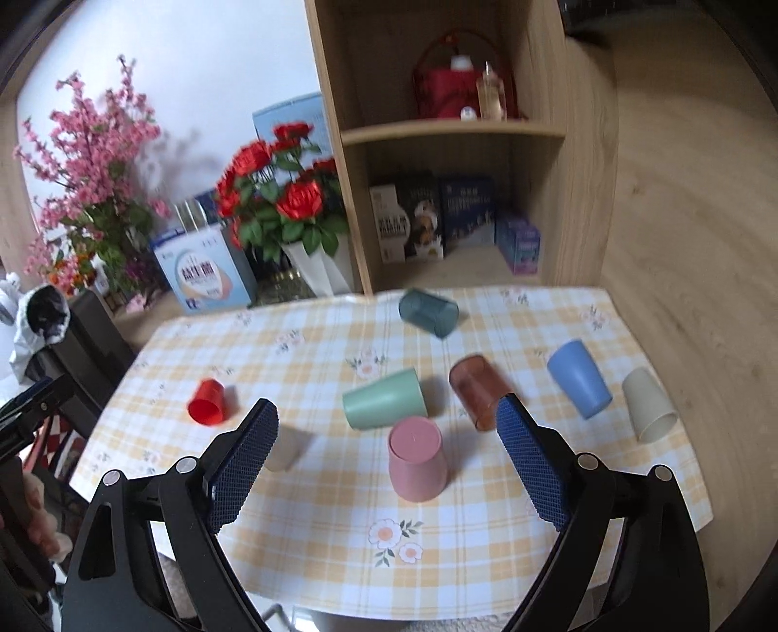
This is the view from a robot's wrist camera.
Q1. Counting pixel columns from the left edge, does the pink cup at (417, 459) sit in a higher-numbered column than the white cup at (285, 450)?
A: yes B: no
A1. A

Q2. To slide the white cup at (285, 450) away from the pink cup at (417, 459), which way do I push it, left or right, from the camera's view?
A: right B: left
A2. B

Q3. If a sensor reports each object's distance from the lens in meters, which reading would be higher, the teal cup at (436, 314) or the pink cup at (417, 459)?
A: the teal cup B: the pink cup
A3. A

